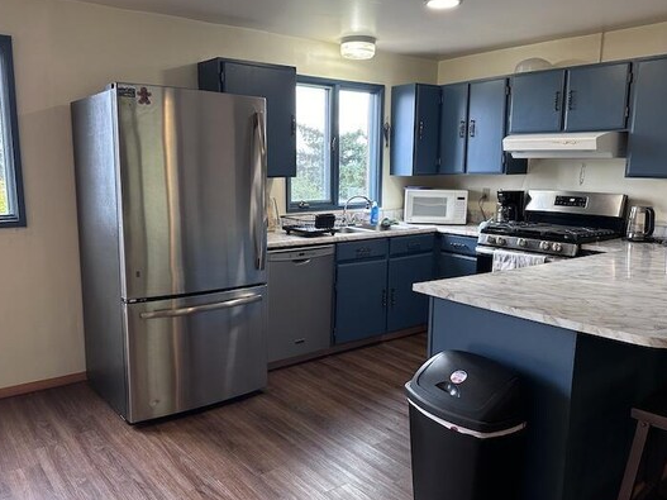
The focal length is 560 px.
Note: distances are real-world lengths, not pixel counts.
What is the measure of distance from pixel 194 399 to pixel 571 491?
195 cm

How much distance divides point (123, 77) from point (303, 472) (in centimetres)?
259

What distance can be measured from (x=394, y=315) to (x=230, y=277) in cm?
166

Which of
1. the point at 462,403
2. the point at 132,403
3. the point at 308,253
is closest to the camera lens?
the point at 462,403

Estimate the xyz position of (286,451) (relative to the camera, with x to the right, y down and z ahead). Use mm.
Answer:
(-229, 986, 2735)

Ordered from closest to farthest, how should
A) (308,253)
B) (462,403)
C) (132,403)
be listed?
(462,403), (132,403), (308,253)

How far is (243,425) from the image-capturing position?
9.81ft

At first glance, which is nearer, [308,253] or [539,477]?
[539,477]

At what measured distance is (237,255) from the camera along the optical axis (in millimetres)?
3186

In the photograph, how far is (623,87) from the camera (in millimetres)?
3741

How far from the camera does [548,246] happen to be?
3.79 metres

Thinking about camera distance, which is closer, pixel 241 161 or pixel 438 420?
pixel 438 420

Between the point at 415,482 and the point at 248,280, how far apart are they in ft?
5.20

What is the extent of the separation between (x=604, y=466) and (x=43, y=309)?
3078mm

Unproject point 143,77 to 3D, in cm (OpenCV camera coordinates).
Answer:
(-121, -109, 361)

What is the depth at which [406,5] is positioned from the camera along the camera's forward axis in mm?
3377

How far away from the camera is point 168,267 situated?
295cm

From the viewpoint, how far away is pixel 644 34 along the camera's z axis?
12.8 feet

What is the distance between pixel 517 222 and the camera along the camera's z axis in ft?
14.7

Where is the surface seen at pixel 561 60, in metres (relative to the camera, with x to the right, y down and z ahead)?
(1.73, -1.44, 4.35)

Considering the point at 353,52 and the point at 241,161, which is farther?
the point at 353,52

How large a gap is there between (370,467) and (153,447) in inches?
42.1

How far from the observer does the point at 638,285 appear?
241cm
